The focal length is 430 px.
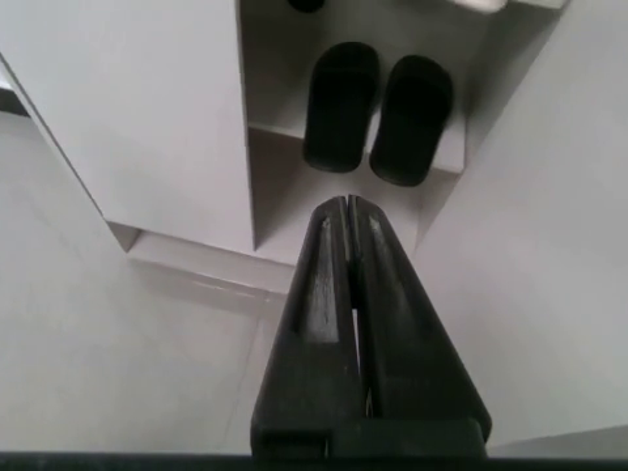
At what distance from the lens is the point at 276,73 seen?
0.563m

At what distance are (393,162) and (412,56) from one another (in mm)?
141

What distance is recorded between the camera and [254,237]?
0.719 meters

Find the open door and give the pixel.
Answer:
[607, 236]

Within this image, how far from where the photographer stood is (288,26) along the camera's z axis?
0.578m

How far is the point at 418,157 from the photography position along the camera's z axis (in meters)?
0.522

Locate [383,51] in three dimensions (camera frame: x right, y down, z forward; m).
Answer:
(0.094, -0.247, 0.569)

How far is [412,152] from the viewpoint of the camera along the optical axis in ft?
1.718

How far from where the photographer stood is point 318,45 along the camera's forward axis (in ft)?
1.872

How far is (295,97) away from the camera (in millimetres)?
553

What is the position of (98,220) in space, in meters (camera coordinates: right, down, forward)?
(-0.431, -0.030, 0.853)

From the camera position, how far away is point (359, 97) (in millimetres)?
537
